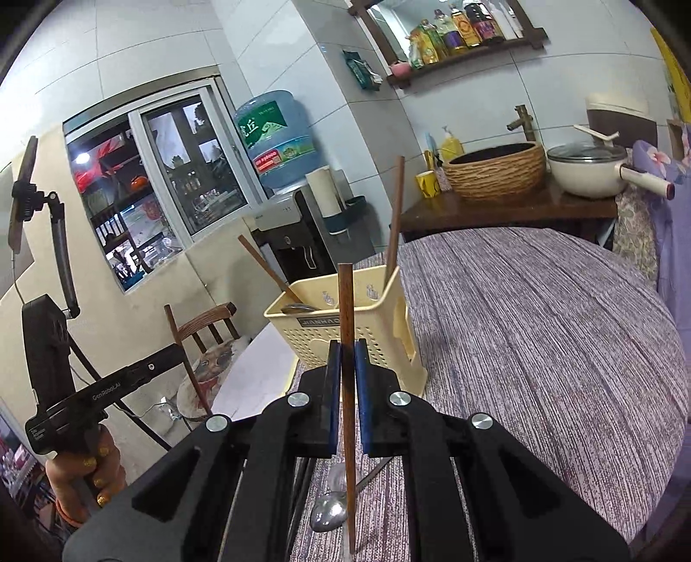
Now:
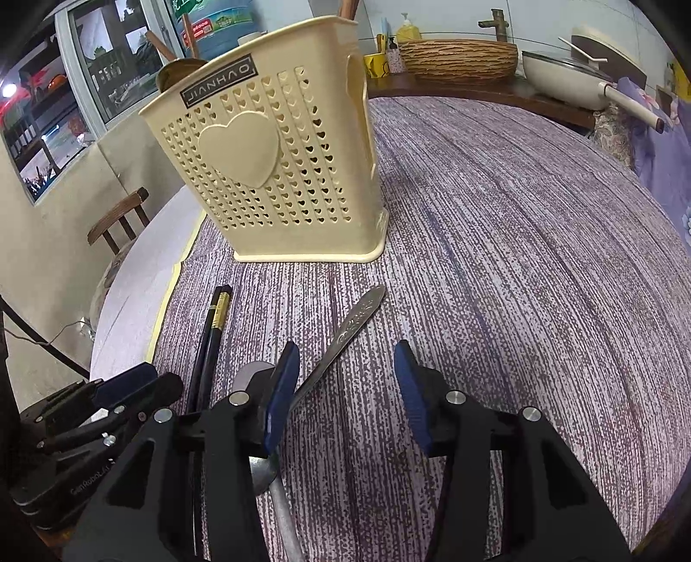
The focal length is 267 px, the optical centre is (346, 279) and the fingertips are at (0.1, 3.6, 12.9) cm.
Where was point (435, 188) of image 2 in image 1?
[462, 348]
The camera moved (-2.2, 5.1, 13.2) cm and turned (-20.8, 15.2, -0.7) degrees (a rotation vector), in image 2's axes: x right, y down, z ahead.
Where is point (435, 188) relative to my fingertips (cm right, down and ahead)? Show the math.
In image 1: (462, 348)
Lens distortion: too large to triangulate
Depth ≈ 22.4 cm
Right of the camera ≈ 8.2 cm
Down from the camera ≈ -8.3 cm
Offset = (right, down, depth) - fingertips = (8.2, -8.3, 22.4) - (0.1, 3.6, 12.9) = (8.1, -11.9, 9.5) cm
Between the fingers? no
